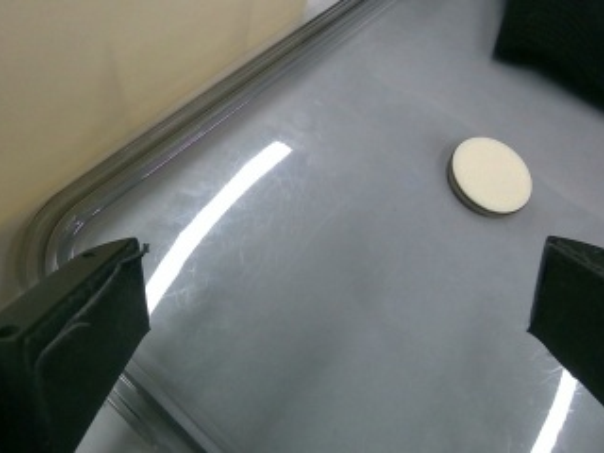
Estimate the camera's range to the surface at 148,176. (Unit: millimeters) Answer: 142
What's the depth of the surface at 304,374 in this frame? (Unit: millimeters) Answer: 128
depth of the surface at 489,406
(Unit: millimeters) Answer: 136
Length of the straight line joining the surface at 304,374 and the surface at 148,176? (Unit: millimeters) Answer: 85
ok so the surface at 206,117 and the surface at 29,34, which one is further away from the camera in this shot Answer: surface at 206,117
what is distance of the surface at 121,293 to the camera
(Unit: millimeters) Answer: 79
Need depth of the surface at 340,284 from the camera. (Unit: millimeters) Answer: 142
